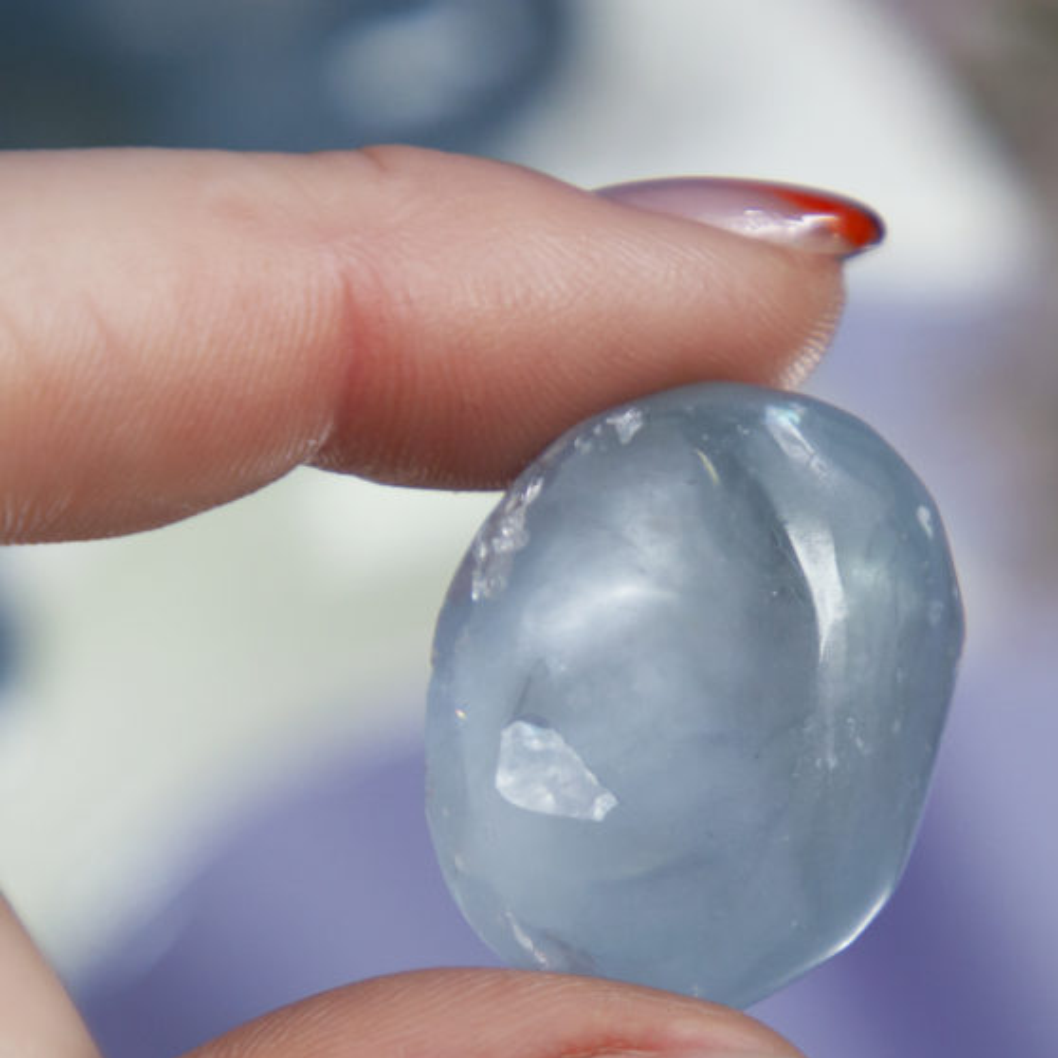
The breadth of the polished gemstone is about 2.0 centimetres.
